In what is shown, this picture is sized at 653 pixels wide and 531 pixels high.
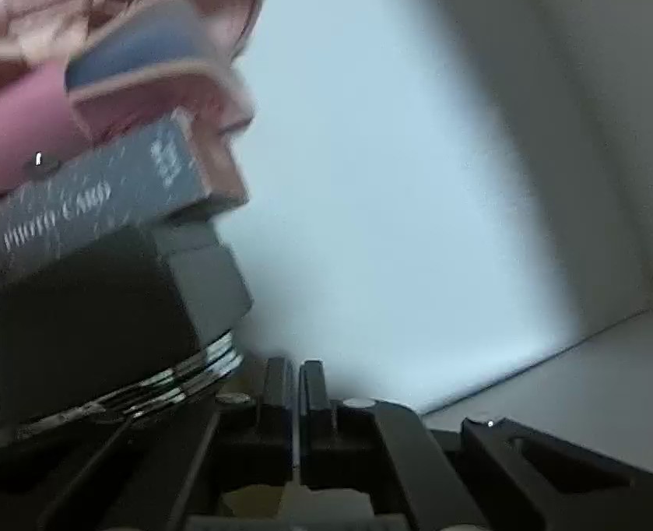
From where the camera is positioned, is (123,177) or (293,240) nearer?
(123,177)

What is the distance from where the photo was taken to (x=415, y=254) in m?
0.192

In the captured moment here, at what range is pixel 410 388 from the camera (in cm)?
19.3

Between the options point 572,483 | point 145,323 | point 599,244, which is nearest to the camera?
point 572,483

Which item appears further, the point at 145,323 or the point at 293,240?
the point at 293,240

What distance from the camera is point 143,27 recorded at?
5.02 inches

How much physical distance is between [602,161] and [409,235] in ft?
0.244

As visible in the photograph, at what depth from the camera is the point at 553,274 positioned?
18.7 centimetres

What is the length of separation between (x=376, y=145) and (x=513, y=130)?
4.8 cm

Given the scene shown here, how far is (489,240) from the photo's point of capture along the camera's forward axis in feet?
0.620

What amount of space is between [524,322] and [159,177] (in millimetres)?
128

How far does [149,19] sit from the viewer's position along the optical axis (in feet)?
0.421

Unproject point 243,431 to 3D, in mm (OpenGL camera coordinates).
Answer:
(-14, -28, -93)

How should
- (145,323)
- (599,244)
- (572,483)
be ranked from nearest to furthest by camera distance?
(572,483), (145,323), (599,244)

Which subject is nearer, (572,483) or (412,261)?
(572,483)

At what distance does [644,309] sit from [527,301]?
0.050 m

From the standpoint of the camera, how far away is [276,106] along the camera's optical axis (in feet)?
0.639

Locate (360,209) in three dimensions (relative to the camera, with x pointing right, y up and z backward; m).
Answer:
(0.012, 0.019, -0.194)

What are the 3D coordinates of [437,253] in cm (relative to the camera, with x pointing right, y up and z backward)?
(3.7, 0.4, -19.1)

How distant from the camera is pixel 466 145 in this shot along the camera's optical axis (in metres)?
0.190

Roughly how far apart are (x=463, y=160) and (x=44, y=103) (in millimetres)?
132

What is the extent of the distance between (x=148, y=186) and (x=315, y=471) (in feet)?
0.253

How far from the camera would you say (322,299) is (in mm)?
195
